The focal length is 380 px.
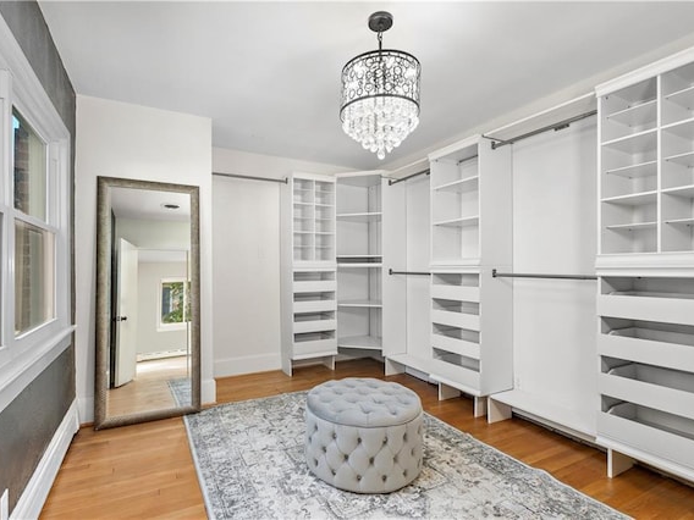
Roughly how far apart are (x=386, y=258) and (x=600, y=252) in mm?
2322

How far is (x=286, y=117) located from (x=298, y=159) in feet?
4.22

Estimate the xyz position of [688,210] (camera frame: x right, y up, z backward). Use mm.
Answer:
(2014, 293, -2285)

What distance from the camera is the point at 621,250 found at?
246 cm

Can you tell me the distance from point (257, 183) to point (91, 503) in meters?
3.35

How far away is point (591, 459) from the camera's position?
252 centimetres

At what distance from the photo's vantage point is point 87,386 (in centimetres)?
293

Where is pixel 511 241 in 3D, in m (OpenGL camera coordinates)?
(1.43, 0.17, -3.33)

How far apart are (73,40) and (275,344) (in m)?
3.41

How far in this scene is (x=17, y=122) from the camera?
1947 mm

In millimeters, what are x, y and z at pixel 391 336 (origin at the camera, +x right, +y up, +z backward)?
(514, -891, -4409)

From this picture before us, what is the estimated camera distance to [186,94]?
2.93 metres

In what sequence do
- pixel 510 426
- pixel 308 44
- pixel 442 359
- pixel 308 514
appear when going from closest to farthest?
pixel 308 514, pixel 308 44, pixel 510 426, pixel 442 359

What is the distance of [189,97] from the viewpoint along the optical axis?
2.98m

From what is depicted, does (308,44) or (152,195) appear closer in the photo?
(308,44)

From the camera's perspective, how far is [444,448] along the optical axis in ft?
8.63

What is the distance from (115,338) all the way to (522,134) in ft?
12.3

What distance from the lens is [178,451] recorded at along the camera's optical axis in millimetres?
2588

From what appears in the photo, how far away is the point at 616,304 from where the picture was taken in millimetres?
2274

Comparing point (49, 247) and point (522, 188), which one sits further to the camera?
point (522, 188)

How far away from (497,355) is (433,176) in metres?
1.74

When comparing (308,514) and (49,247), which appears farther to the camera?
(49,247)

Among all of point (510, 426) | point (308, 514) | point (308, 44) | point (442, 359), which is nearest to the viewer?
point (308, 514)
